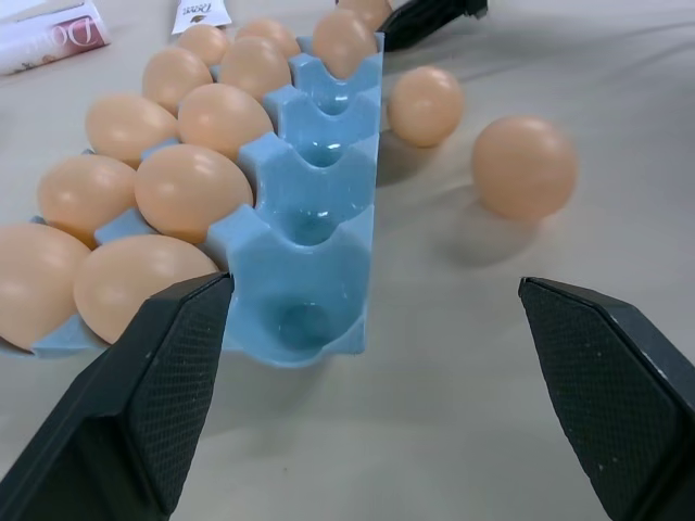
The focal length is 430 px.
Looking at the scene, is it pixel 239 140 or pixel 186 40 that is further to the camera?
pixel 186 40

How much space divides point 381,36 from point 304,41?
0.05 metres

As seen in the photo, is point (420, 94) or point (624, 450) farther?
point (420, 94)

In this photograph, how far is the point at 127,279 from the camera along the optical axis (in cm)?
12.7

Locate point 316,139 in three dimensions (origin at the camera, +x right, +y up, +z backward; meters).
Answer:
(-0.015, 0.061, -0.211)

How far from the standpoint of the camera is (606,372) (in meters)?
0.07

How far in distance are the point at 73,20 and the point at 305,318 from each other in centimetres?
42.5

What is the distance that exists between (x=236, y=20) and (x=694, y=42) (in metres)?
0.38

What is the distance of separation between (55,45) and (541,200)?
0.46 meters

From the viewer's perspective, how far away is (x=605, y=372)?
0.233 feet

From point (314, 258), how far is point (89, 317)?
0.07 meters

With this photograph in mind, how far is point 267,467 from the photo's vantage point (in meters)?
0.13

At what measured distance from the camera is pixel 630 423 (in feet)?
0.21

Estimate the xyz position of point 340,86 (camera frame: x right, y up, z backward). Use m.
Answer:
(-0.004, 0.099, -0.240)

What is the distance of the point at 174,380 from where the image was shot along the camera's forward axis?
0.224ft

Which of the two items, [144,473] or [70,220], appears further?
[70,220]

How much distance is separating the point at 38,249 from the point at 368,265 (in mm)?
112

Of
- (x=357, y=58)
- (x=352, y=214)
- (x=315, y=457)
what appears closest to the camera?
(x=315, y=457)

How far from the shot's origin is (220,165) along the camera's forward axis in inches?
6.42

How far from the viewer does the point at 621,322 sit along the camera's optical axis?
7.0cm

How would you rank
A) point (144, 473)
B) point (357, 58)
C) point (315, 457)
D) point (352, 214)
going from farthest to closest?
point (357, 58)
point (352, 214)
point (315, 457)
point (144, 473)

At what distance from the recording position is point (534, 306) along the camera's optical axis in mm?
99

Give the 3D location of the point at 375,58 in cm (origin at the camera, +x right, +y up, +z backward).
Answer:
(1.6, 11.4, -23.8)
